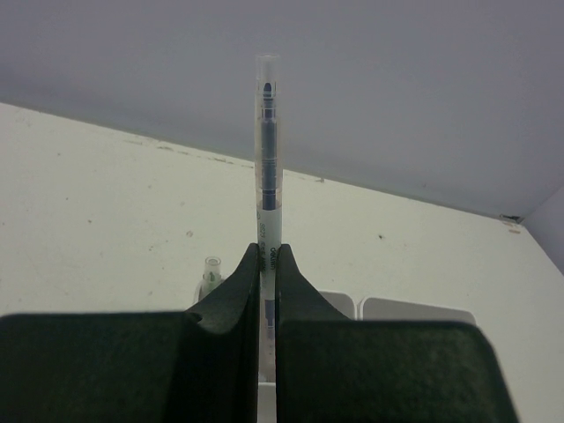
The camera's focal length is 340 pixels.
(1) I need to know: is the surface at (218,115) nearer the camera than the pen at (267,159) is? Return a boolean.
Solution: false
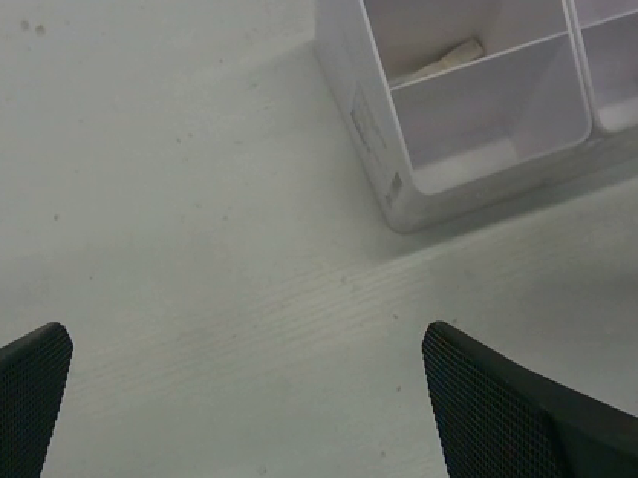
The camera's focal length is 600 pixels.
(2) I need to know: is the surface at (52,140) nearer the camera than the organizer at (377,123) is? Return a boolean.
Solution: false
